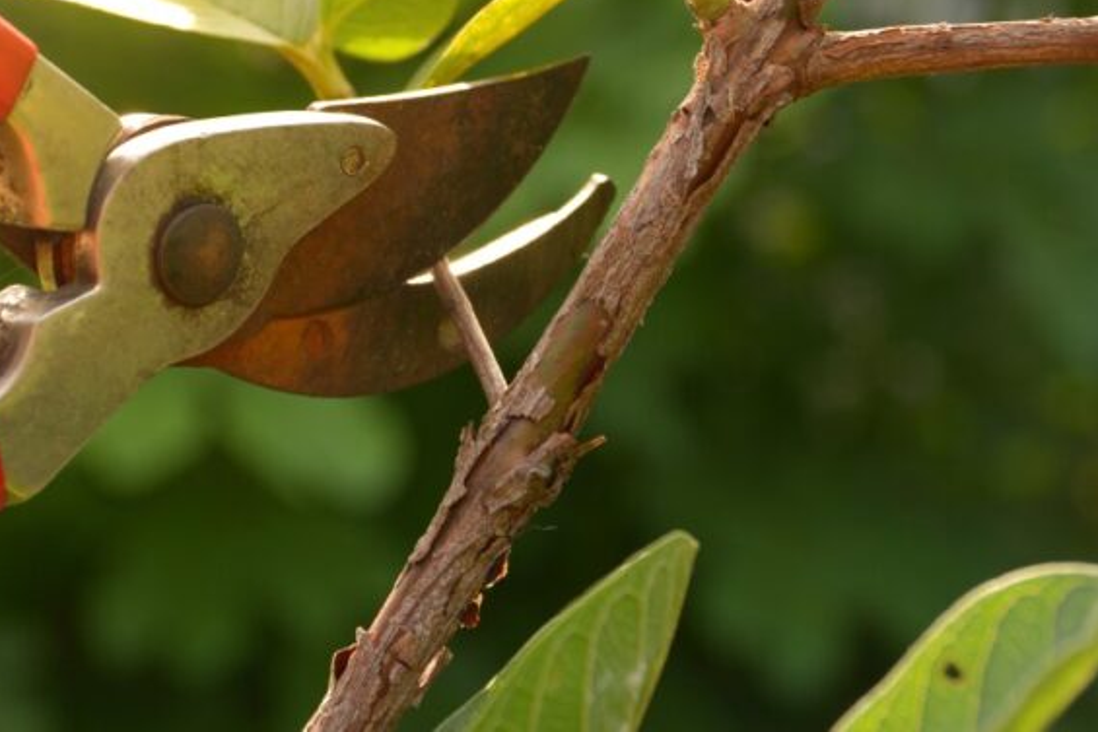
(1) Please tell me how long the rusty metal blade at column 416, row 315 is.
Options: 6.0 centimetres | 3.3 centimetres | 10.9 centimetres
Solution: 6.0 centimetres
